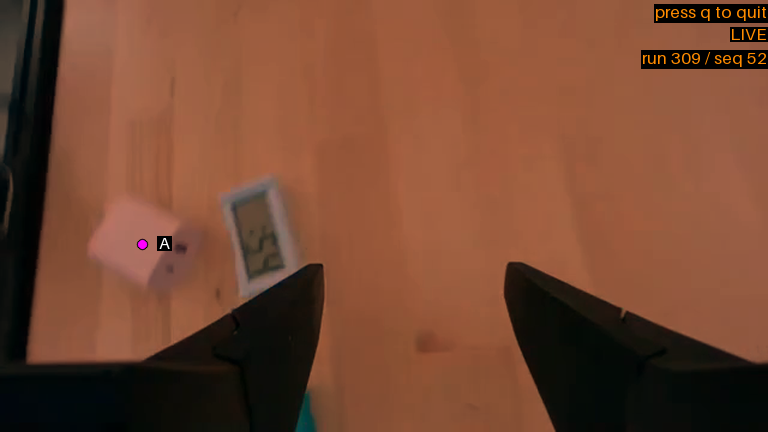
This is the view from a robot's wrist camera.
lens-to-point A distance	21 centimeters
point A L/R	left
